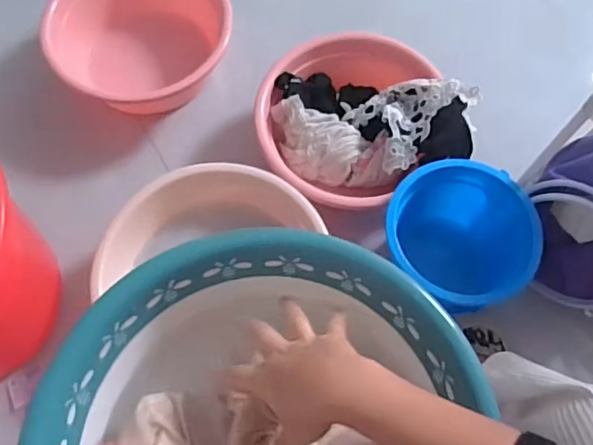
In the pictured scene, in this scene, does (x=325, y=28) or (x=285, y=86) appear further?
(x=325, y=28)

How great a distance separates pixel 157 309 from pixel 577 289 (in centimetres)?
61.2

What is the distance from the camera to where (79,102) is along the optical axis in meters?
0.943

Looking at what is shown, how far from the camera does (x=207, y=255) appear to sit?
500mm

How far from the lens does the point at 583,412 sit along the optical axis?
390 mm

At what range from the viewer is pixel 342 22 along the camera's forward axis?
6.287 ft

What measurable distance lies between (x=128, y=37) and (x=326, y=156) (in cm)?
43.1

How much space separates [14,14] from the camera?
4.871 feet

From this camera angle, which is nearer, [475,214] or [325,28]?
[475,214]

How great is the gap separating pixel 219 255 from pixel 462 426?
0.828 ft

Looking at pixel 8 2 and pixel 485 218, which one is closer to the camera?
pixel 485 218

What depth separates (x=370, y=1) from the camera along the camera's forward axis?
1846mm

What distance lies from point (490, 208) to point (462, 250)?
100mm

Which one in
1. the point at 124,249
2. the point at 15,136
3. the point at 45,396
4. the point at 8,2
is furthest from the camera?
the point at 8,2

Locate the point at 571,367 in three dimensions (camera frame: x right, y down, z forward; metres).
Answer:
(0.408, 0.215, 0.837)

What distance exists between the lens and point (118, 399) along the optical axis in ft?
1.693

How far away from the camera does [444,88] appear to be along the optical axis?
84.7cm

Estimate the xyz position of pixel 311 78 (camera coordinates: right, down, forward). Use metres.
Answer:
(0.025, -0.237, 0.927)

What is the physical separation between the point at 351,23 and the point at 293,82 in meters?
1.142

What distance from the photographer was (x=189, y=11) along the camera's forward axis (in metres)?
1.008

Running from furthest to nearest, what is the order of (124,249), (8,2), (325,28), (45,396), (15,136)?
(325,28), (8,2), (15,136), (124,249), (45,396)

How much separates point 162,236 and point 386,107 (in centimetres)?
40.3

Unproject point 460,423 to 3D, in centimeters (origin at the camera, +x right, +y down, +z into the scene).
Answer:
(10.0, 12.2, 34.3)
